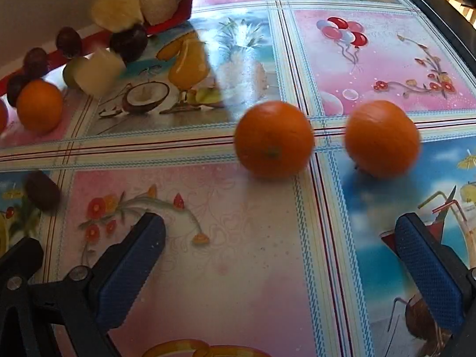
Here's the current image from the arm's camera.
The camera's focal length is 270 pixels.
[request] need width of the orange near 274,140
Measure in millimeters. Tell me briefly.
[reply] The orange near 274,140 is roughly 33mm across.
[request] depth of the orange near 274,140
Measure in millimeters. Use a full sentence.
[reply] In camera coordinates, the orange near 274,140 has a depth of 104mm.
[request] What's the z-distance of the table near 238,273 from the camera, in millimeters? Use a full sentence.
[reply] The image puts the table near 238,273 at a depth of 96mm.
